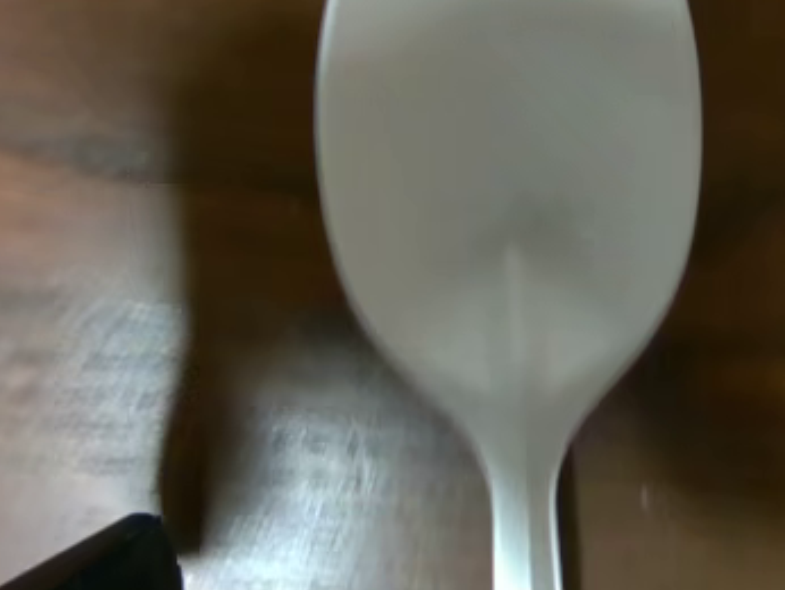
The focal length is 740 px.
Query: Sideways move to line up with the white spoon @ <513, 103>, please. (Unit: mm)
Result: right by 3
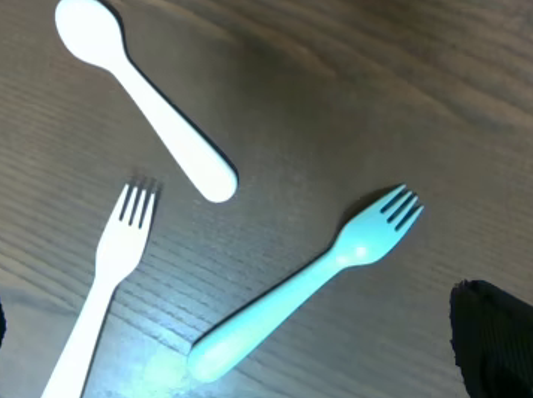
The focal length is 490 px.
Query: Sideways move to line up with the spoon @ <88, 27>, please. (Unit: mm)
Result: left by 80
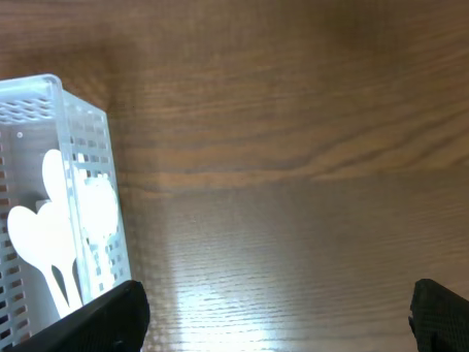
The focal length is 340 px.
Query: Sideways move to line up with the white spoon @ <60, 247>, please. (Unit: mm)
Result: left by 210
